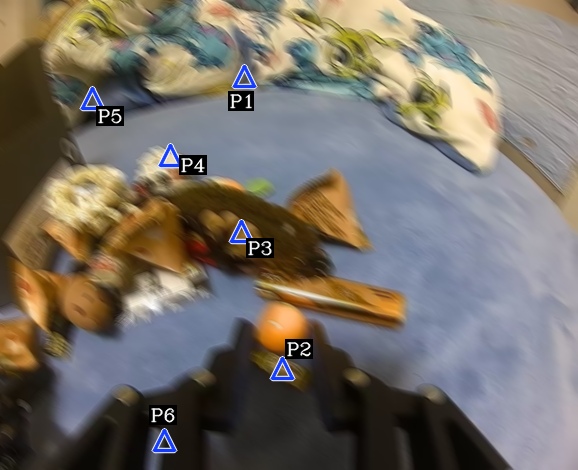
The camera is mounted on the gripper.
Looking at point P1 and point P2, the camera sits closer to point P2.
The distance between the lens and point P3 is 12 centimetres.
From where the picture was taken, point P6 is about 4 centimetres away.
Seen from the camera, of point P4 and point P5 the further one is point P5.
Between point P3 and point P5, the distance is 76 centimetres.
